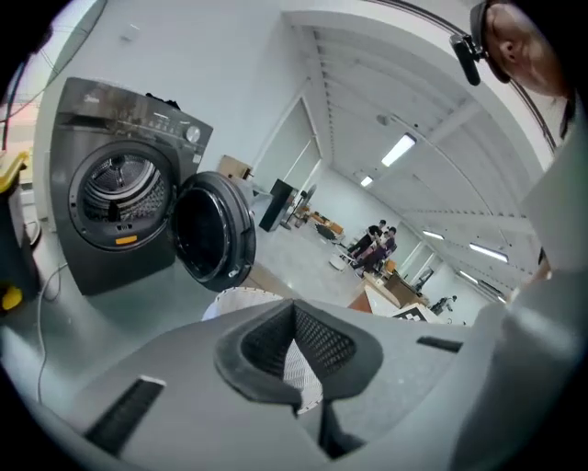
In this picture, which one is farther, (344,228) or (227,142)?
(344,228)

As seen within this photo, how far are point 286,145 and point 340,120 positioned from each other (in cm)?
136.1

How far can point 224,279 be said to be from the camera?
454 mm

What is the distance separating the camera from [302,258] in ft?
8.953

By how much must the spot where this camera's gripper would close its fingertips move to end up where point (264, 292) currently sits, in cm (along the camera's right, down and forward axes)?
(-11.9, 17.9, 39.5)

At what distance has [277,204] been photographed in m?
2.741

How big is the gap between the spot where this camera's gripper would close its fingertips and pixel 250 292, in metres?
0.446

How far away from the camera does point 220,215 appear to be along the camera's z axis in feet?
1.311

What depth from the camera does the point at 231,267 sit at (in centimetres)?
43.4

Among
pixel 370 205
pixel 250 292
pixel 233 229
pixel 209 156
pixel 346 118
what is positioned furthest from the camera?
pixel 370 205

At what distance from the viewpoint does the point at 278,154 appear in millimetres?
2665

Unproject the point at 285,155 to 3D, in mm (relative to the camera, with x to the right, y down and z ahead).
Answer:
(-174, -1709, 2899)

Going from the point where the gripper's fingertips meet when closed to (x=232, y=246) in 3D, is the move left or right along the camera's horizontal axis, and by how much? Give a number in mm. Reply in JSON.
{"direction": "left", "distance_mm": 199}

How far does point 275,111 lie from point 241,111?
0.608 metres

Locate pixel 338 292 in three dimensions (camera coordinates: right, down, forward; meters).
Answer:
(0.805, 1.083, 2.277)

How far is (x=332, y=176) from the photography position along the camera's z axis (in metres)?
5.452

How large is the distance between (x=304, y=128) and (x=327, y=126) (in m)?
0.722

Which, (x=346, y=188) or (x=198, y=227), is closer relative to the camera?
(x=198, y=227)

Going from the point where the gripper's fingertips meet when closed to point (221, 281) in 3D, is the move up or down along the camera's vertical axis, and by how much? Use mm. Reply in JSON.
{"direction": "down", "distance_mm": 126}

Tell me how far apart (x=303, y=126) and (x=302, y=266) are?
9.745 feet

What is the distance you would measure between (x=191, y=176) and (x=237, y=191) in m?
0.245

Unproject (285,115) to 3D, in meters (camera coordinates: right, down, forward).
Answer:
(-0.117, -1.771, 1.751)

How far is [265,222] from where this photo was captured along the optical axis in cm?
286.3

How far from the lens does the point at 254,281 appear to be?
1291mm

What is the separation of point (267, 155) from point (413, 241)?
6736 mm

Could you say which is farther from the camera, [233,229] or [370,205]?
[370,205]

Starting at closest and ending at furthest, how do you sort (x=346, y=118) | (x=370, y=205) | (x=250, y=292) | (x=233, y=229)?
1. (x=233, y=229)
2. (x=250, y=292)
3. (x=346, y=118)
4. (x=370, y=205)
